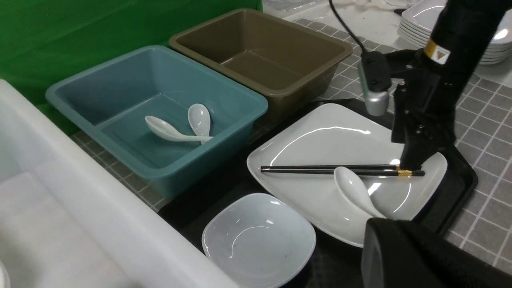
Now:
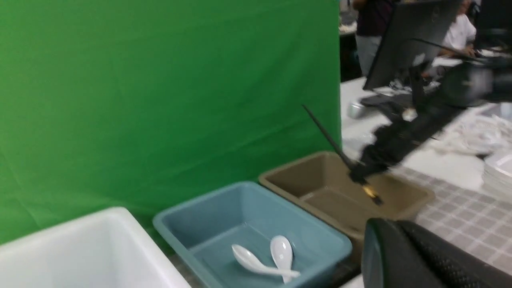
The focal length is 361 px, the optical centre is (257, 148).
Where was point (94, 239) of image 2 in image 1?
out of view
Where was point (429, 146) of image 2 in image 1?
[349, 3]
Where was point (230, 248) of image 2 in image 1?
[143, 119]
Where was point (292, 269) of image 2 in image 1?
[210, 134]
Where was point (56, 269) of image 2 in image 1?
out of view
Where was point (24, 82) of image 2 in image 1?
out of view
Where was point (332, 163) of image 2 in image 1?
[250, 21]
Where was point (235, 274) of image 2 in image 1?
[151, 144]
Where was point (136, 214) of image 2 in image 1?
[21, 87]
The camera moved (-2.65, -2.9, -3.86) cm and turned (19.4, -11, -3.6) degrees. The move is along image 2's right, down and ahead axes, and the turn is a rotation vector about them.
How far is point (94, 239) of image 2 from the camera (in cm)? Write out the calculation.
Same point in image 1: out of view, so can't triangulate
Depth by eye ≈ 57.7 cm
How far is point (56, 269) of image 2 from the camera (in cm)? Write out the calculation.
Same point in image 1: out of view, so can't triangulate
Depth by eye ≈ 55.1 cm
